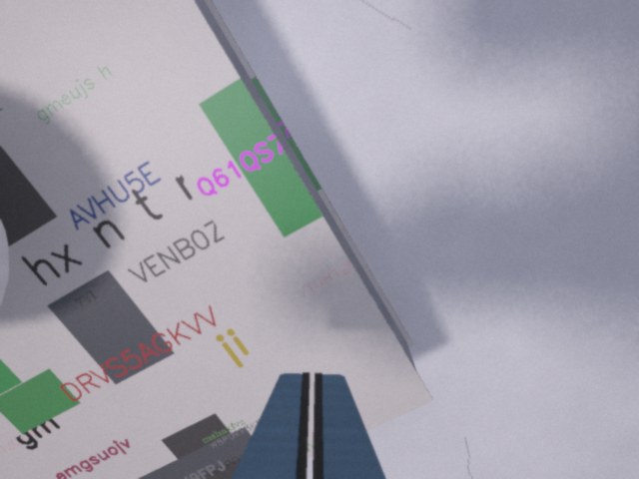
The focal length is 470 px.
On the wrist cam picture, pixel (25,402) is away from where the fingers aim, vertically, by 0.9 in down.
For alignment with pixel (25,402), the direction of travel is left.
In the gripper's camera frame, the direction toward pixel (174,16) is up.
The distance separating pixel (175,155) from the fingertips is 2.3 in.
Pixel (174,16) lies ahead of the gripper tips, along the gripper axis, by 0.8 in.
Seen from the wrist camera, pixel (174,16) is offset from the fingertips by 1.1 in to the left.
